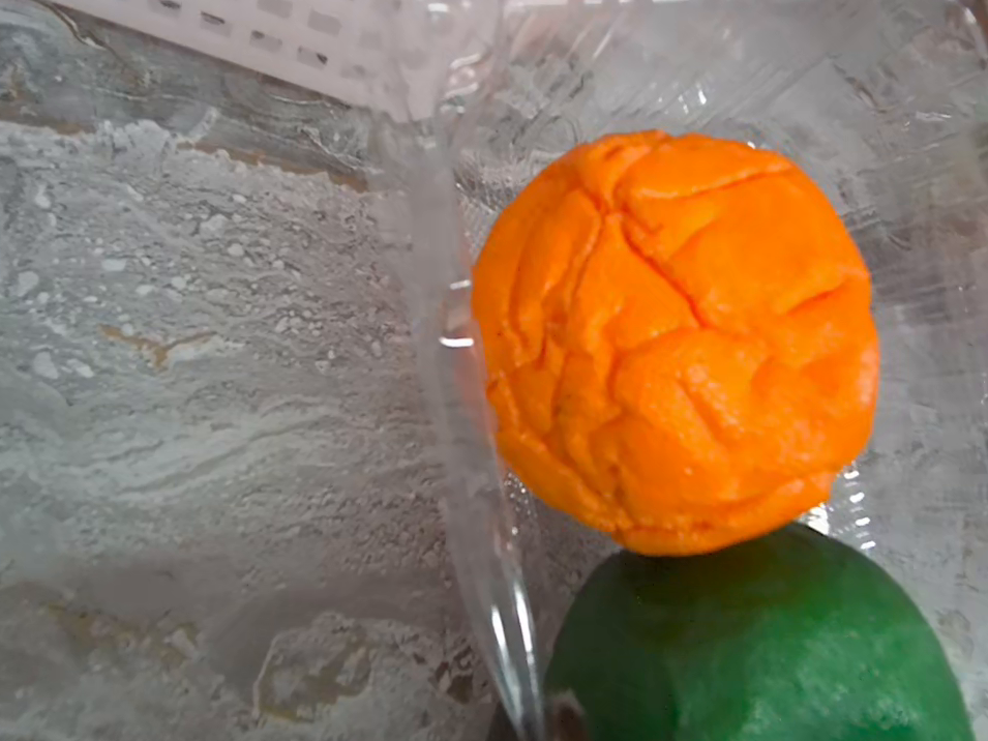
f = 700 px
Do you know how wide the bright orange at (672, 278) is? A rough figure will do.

7 cm.

